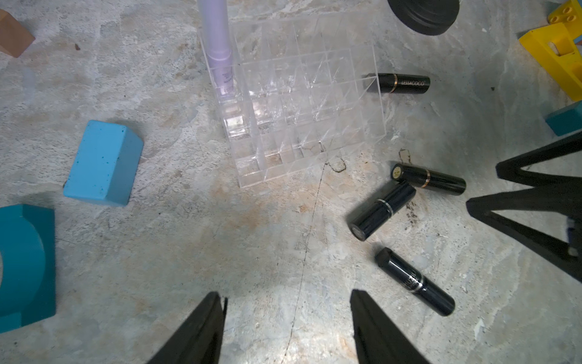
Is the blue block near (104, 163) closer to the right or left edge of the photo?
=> left
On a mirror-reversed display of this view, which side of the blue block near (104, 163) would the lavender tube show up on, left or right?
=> left
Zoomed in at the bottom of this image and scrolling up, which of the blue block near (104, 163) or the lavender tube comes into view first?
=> the blue block
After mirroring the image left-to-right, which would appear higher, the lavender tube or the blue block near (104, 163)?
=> the lavender tube
